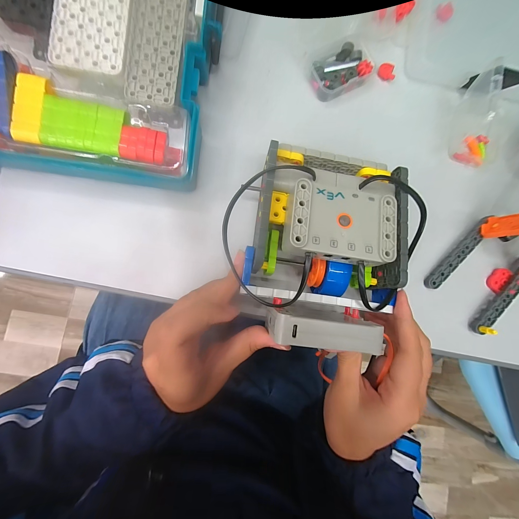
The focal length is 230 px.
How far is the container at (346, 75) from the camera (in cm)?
23.4
